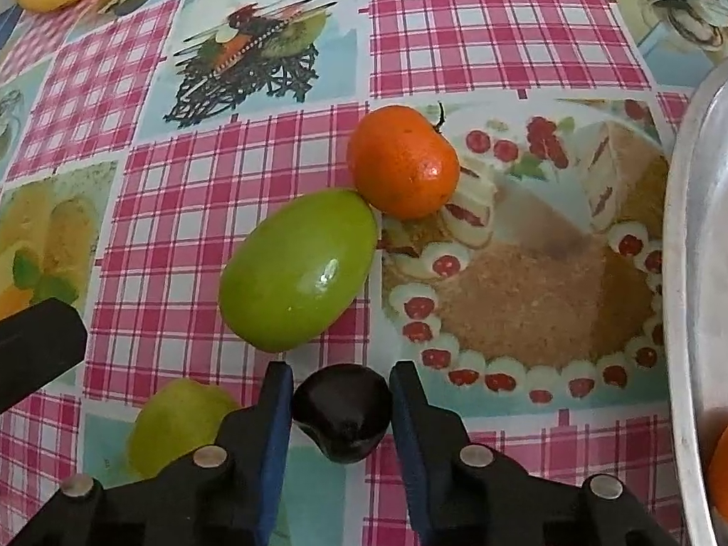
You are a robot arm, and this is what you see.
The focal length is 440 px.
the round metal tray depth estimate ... 9 centimetres
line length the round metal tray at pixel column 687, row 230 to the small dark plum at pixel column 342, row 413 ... 11 centimetres
